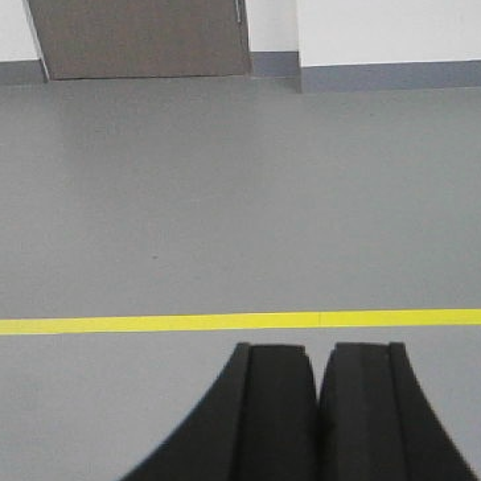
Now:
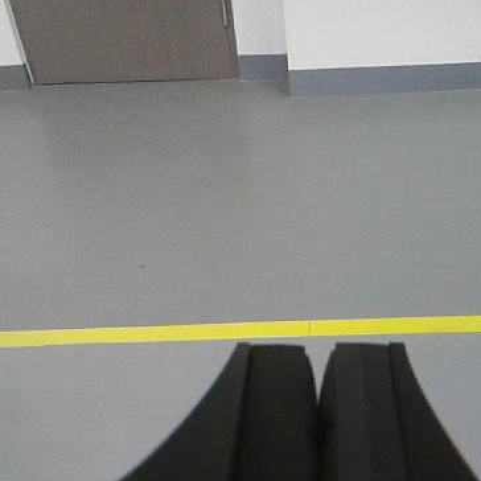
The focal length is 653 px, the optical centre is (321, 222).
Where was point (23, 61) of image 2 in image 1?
[39, 57]
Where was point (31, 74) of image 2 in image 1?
[46, 70]
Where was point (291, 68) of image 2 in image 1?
[303, 64]
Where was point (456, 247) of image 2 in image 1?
[466, 242]
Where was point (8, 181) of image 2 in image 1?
[25, 174]
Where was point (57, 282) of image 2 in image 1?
[73, 272]
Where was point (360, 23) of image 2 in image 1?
[372, 20]
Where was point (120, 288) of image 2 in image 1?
[134, 279]
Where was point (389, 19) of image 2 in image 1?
[401, 16]
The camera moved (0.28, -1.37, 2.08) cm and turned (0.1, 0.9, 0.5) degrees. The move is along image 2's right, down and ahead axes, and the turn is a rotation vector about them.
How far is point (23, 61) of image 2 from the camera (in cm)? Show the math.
In image 1: (39, 57)
Lens distortion: small
Without the rotation = (39, 57) rotated by (-0.1, -0.9, -0.5) degrees = (25, 60)
Disparity in x = 25 - 23 = 2 px, too small to triangulate
Depth by eye ~ 279.2 cm
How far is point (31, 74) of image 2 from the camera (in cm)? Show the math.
In image 1: (46, 70)
Lens distortion: small
Without the rotation = (46, 70) rotated by (-0.1, -0.9, -0.5) degrees = (33, 73)
Disparity in x = 33 - 31 = 2 px, too small to triangulate
Depth by eye ~ 283.6 cm
